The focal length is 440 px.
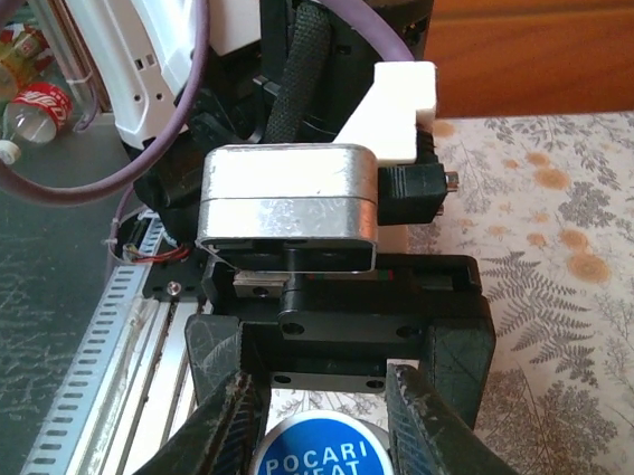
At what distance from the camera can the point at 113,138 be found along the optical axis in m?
0.689

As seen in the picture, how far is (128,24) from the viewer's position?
0.316 m

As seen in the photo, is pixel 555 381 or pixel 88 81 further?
pixel 88 81

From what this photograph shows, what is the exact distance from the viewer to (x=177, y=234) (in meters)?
0.478

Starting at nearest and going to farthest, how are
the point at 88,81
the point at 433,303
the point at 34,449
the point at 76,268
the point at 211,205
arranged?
1. the point at 211,205
2. the point at 433,303
3. the point at 34,449
4. the point at 76,268
5. the point at 88,81

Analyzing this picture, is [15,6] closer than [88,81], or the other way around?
[15,6]

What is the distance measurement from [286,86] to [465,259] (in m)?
0.093

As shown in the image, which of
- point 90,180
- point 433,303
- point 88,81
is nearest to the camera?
point 433,303

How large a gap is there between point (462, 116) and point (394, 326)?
604 millimetres

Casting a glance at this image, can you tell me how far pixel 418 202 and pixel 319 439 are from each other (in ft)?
0.192

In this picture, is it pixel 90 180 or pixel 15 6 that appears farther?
pixel 90 180

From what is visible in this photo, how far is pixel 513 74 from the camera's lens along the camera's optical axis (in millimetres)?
683

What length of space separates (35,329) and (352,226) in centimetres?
46.4

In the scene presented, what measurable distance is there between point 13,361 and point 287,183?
1.463 ft

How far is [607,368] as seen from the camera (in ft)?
1.237

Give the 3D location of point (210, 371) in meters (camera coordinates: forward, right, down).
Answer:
(0.140, -0.035, 0.044)

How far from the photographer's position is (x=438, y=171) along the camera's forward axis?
105mm

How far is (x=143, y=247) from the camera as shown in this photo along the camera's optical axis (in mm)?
506

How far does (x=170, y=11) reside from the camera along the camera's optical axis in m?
0.231

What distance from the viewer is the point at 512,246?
0.482 metres

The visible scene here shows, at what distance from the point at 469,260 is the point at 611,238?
42.1 centimetres

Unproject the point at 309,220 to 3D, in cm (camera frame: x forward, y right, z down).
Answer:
(9.5, -0.2, -0.4)

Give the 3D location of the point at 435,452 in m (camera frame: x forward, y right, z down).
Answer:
(0.061, 0.017, 0.030)
